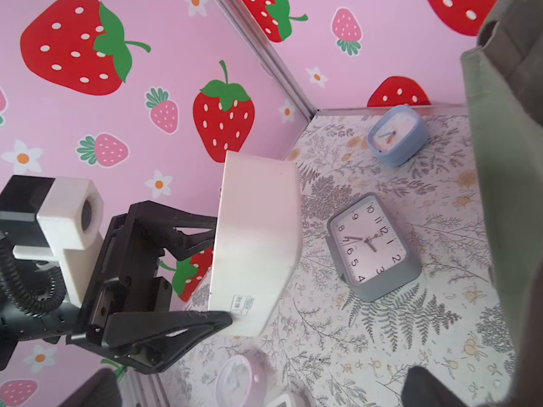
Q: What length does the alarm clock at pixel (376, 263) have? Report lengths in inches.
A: 6.2 inches
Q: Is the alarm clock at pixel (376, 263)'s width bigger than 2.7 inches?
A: Yes
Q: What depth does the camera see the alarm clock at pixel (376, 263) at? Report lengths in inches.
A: 17.9 inches
